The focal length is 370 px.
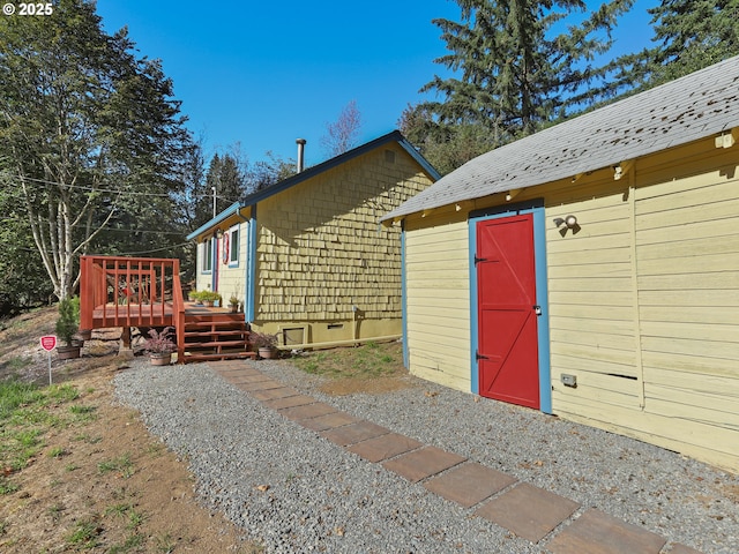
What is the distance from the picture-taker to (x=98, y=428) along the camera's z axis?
150 inches

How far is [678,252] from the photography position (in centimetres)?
341

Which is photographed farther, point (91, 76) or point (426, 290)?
point (91, 76)

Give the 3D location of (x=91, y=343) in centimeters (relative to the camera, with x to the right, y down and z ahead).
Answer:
(-665, 159, 882)

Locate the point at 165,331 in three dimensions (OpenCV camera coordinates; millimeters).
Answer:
(-3948, 1062, 7133)

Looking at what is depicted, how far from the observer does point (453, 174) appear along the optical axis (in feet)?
24.5

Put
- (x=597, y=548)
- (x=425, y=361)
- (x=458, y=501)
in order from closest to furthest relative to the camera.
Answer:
(x=597, y=548)
(x=458, y=501)
(x=425, y=361)

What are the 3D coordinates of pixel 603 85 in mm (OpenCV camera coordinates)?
(11211, -9163, 17656)

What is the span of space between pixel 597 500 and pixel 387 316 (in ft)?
24.4

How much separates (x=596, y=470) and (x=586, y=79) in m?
20.3

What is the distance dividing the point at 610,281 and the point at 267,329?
6443 mm

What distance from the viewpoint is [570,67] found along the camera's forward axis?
17.8m

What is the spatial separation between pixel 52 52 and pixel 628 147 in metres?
20.6

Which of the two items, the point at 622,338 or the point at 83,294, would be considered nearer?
the point at 622,338

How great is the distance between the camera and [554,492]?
8.76 ft

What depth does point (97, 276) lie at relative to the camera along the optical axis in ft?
26.5

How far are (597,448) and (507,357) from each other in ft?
4.91

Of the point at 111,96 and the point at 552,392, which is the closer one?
the point at 552,392

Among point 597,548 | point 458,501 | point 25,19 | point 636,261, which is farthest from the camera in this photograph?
point 25,19

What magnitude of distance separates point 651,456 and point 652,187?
8.27 ft

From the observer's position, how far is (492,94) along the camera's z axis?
18.0 metres

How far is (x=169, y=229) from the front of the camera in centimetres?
2211

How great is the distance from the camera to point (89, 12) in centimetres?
1590
